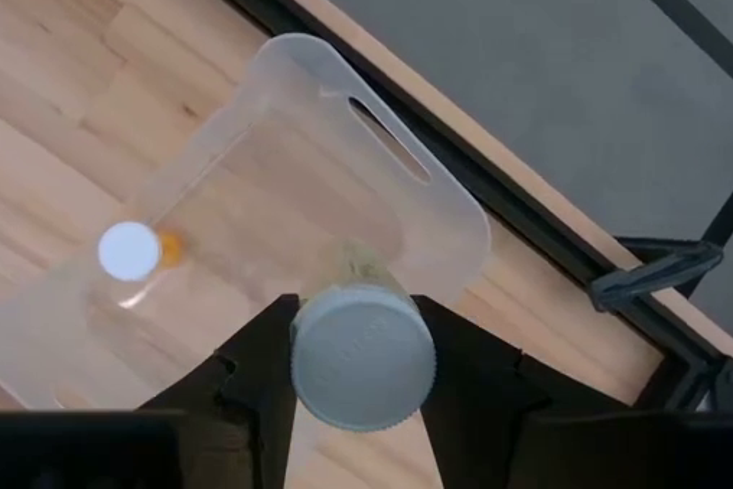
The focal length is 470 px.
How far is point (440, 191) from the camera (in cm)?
23.7
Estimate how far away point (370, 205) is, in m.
0.29
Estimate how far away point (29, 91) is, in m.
0.26
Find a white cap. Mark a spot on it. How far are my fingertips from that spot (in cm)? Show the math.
Where the fingertips would meet: pixel (361, 309), depth ≈ 10.9 cm
White cap: pixel (364, 351), depth ≈ 8.1 cm
Forward = object depth − fingertip depth = 8.1 − 10.9 = -2.8 cm
Right of the fingertips ≈ -0.2 cm
Down from the fingertips ≈ 0.3 cm
Distance = √(forward² + right² + down²) = √((-2.8)² + (-0.2)² + 0.3²) = 2.8 cm
